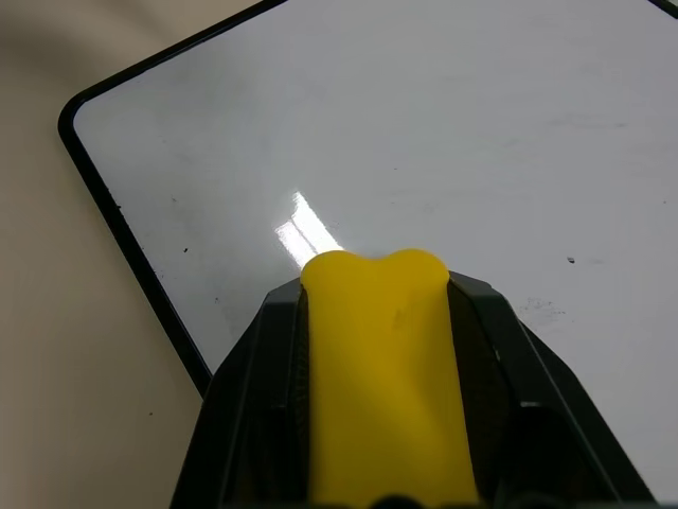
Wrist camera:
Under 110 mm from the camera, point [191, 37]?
No.
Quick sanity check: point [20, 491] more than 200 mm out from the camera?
No.
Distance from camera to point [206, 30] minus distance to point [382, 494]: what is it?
~76 mm.
